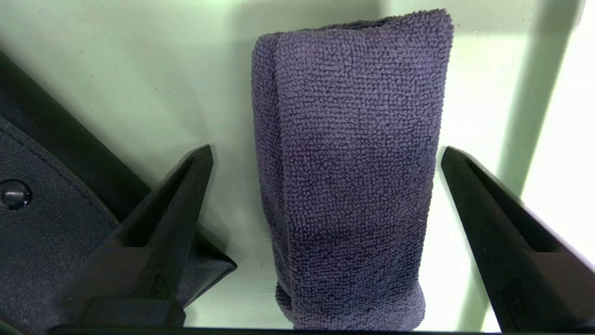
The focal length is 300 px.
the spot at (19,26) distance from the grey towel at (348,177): 0.130 metres
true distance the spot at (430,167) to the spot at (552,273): 0.038 metres
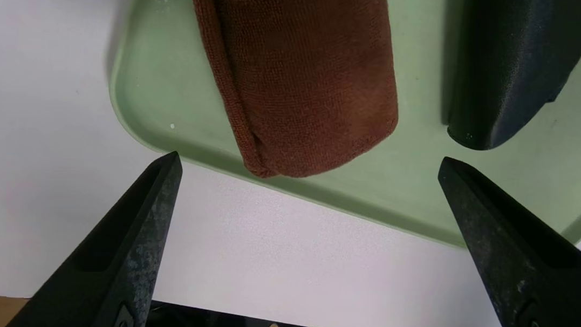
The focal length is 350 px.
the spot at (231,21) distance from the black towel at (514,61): 0.140 metres
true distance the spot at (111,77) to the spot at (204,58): 0.048 metres
